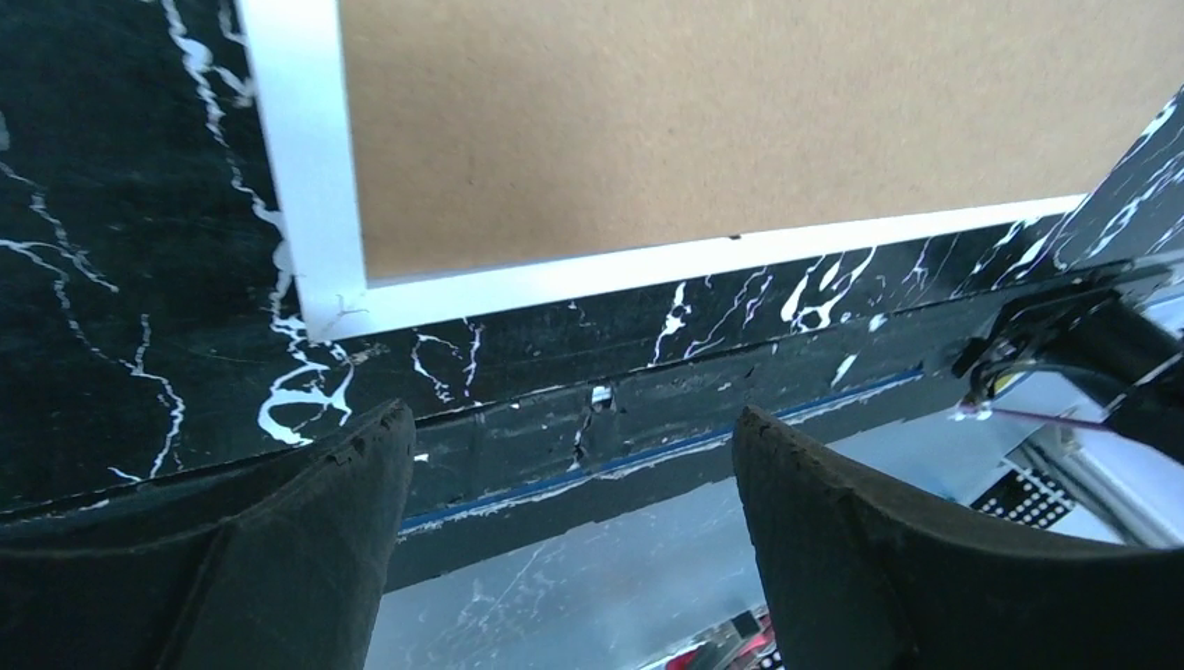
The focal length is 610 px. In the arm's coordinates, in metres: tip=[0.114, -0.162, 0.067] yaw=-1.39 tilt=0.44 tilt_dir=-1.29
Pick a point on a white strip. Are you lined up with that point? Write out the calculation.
White strip: at (541, 286)
Spot straight below the gripper: (509, 301)
Offset right in the image ≈ 0.010 m
Offset up in the image ≈ 0.002 m
Image right, in the arm's axes = (cos(yaw), sin(yaw)) = (cos(-1.39), sin(-1.39)) = (0.180, -0.984)
Image up, in the arm's axes = (-sin(yaw), cos(yaw)) = (0.984, 0.180)
Move = offset right · image right + offset up · image up = 0.010 · (0.180, -0.984) + 0.002 · (0.984, 0.180) = (0.004, -0.009) m
Target = tip + move = (0.114, -0.162) + (0.004, -0.009) = (0.118, -0.171) m
Distance to move = √(0.004² + (-0.009)²) = 0.010 m
Lined up (within 0.02 m)? 0.010 < 0.02, so yes
